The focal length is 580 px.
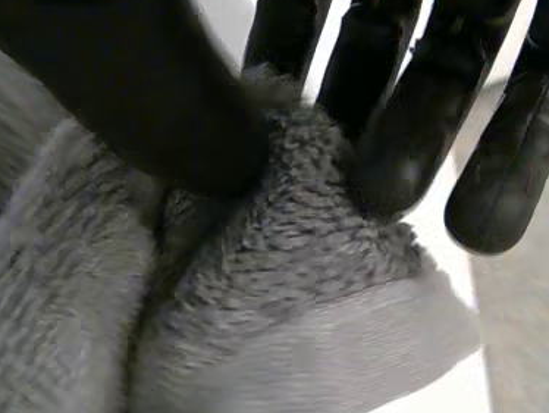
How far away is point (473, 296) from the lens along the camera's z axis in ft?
2.329

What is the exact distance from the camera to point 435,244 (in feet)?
2.052

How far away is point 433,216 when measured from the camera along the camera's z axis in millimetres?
648

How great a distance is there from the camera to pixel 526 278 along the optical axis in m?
0.685

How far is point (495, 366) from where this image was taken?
652mm

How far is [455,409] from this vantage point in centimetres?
52.8
